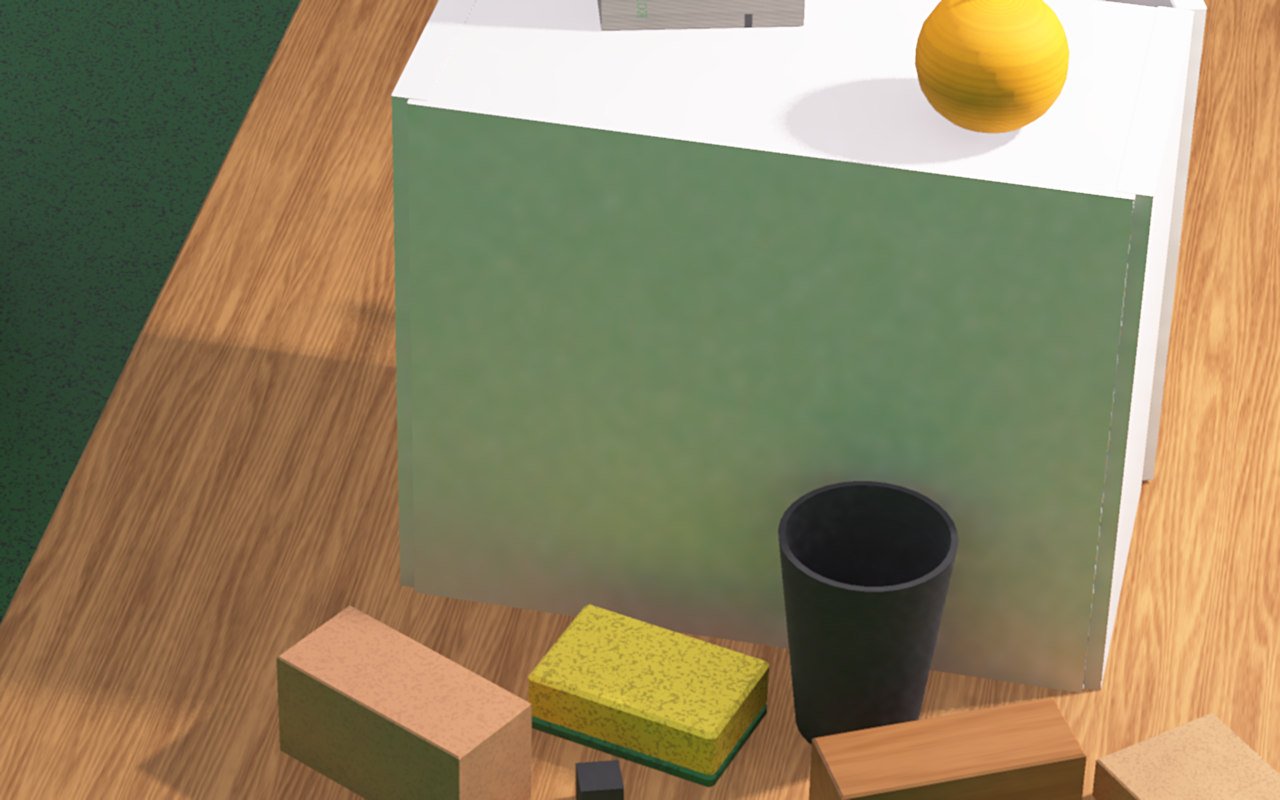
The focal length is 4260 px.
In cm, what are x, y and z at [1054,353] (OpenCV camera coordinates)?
(17.4, -2.0, 178.6)

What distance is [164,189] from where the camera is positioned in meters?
3.803

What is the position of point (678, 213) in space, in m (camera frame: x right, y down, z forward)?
(0.016, -0.078, 1.786)

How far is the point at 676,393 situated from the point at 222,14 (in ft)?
7.475

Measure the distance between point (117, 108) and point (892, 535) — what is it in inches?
85.49

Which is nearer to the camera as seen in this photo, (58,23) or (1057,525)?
(1057,525)

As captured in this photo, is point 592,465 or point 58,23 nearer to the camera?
point 592,465

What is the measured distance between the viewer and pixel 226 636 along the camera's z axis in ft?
6.260

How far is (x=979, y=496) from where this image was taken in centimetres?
183.7

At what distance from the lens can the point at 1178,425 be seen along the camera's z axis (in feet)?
6.732

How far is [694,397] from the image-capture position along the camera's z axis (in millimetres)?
1839

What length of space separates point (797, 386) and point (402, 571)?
224 mm

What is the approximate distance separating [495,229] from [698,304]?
0.092 m

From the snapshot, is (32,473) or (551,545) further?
(32,473)

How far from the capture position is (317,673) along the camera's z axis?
1805 mm

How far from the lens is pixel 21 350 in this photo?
3.598 meters

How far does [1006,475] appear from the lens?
182.8cm
